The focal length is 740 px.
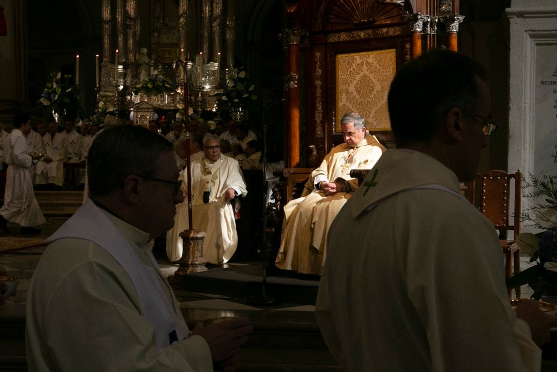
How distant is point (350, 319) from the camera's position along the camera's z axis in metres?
1.66

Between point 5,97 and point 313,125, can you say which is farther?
point 5,97

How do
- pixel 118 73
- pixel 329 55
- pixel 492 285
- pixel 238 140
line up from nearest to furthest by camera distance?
1. pixel 492 285
2. pixel 329 55
3. pixel 238 140
4. pixel 118 73

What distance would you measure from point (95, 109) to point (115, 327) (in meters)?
20.6

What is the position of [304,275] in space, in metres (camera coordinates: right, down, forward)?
(0.22, 0.78, 6.40)

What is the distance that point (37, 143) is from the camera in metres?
16.3

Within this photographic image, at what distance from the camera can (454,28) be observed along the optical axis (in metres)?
6.59

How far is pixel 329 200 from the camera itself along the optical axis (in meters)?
6.33

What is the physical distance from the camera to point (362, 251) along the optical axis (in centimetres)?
161

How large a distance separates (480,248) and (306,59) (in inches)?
244

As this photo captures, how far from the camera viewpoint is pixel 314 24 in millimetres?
7432

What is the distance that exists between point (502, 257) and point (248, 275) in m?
5.33

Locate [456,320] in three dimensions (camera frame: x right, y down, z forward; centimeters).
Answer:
(35, 26, 142)

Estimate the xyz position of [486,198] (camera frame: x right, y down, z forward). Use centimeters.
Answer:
(177, 11, 625)

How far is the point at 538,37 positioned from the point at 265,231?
9.91 ft

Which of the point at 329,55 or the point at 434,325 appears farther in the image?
the point at 329,55

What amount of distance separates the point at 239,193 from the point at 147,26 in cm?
1091

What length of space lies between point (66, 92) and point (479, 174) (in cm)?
1167

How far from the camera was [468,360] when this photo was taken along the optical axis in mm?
1416

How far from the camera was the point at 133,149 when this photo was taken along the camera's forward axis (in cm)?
178

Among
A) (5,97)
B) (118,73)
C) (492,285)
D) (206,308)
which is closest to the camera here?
(492,285)

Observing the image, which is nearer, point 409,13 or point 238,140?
point 409,13

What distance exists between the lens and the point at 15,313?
5052 millimetres
